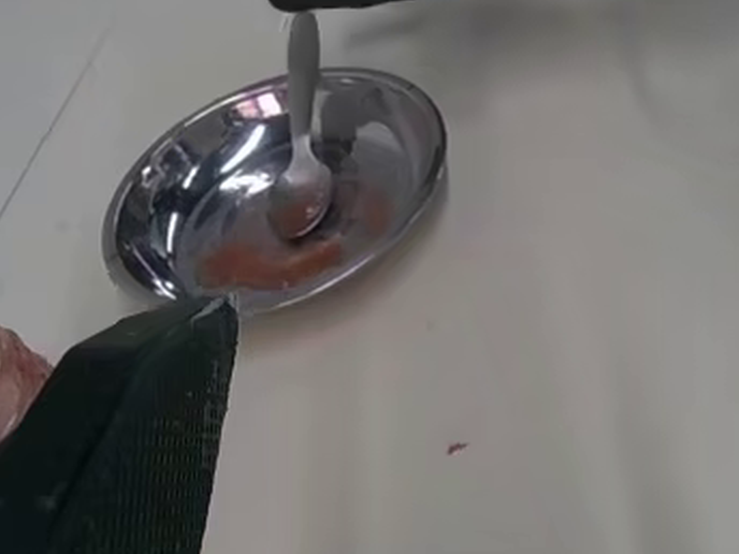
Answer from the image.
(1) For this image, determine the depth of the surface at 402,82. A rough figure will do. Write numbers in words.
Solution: Thirty-five centimetres
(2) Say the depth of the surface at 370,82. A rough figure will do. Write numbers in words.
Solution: Thirty-six centimetres
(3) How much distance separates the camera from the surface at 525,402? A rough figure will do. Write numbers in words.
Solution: Twenty-six centimetres
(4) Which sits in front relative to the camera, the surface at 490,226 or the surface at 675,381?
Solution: The surface at 675,381
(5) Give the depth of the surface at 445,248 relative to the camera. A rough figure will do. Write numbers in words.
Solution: Thirty-two centimetres
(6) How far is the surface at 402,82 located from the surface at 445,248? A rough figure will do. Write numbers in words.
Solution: Eight centimetres
